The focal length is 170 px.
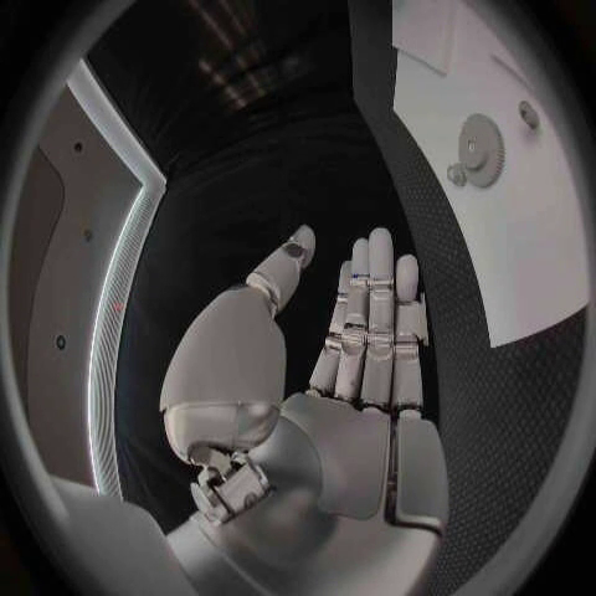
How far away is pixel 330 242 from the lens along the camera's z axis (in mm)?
578

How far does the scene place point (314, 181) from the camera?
663 millimetres

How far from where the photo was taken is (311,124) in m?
0.772

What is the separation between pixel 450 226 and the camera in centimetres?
16.2

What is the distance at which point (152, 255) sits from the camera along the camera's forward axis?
0.908 m

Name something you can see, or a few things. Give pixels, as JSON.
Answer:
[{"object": "gear", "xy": [476, 150]}]

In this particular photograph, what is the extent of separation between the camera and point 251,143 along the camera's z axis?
0.857 m

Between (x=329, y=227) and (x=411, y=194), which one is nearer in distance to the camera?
(x=411, y=194)

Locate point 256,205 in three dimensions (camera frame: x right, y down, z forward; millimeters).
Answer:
(-202, -340, 712)

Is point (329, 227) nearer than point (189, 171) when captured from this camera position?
Yes

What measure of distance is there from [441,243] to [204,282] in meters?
0.804

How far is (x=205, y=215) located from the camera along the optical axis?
0.802 meters

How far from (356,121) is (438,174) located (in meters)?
0.843

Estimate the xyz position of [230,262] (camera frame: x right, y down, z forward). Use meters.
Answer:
(-0.296, -0.123, 0.671)

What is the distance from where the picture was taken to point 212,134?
915mm

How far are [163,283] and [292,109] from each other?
1.178 metres

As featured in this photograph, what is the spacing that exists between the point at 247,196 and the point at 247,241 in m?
0.218
